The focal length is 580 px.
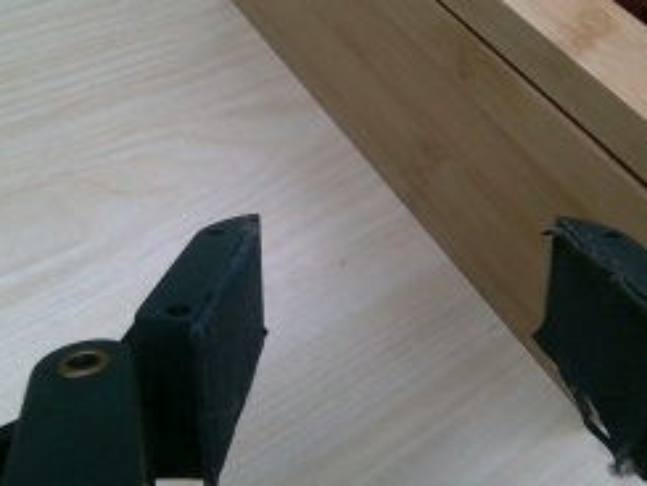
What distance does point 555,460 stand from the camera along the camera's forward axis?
0.153 metres

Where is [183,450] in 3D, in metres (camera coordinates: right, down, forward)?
(-0.018, 0.027, 0.076)

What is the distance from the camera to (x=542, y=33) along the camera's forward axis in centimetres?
11.5

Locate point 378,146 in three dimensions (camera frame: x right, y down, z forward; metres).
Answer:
(0.019, -0.033, 0.194)

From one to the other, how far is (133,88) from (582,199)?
0.554 feet

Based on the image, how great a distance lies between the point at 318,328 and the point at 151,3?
16.6cm

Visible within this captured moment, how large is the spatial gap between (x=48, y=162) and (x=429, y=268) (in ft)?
0.437

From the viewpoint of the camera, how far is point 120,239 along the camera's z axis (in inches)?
7.27

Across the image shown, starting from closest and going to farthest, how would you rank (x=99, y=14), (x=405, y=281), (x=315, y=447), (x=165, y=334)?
(x=165, y=334), (x=315, y=447), (x=405, y=281), (x=99, y=14)

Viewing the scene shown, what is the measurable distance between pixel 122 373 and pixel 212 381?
0.012 m

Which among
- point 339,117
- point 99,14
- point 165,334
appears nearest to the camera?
point 165,334

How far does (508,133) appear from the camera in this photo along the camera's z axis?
5.35 inches

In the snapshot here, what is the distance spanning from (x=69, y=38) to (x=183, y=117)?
0.065 m

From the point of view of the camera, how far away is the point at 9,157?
0.200 meters

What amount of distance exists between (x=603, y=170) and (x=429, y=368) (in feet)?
0.253

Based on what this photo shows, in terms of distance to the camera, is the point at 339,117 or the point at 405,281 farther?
the point at 339,117

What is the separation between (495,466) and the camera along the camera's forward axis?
15.2 centimetres

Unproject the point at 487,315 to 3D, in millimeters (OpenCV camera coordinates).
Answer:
(51, 23, 176)

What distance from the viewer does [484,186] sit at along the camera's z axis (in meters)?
0.153

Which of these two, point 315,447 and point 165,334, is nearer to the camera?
point 165,334

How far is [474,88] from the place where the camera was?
14.0cm

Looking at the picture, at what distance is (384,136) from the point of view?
0.187m

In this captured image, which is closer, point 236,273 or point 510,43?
point 236,273
